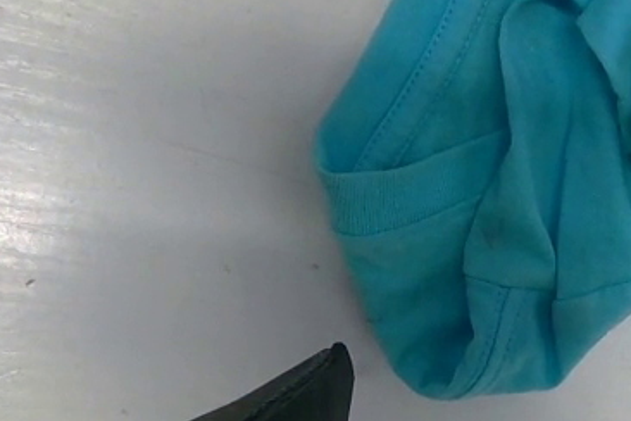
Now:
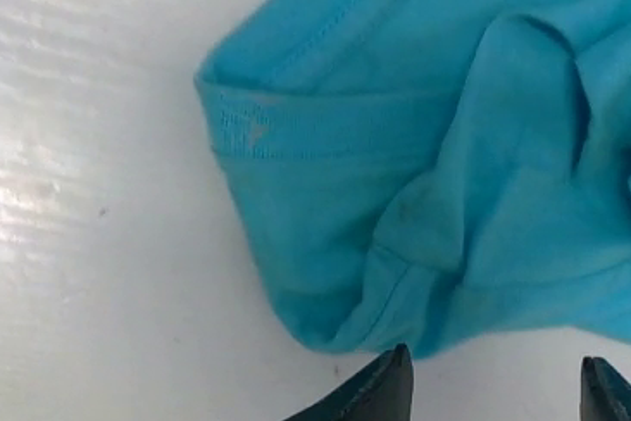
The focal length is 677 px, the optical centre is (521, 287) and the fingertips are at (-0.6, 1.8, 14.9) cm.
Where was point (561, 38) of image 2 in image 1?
[567, 3]
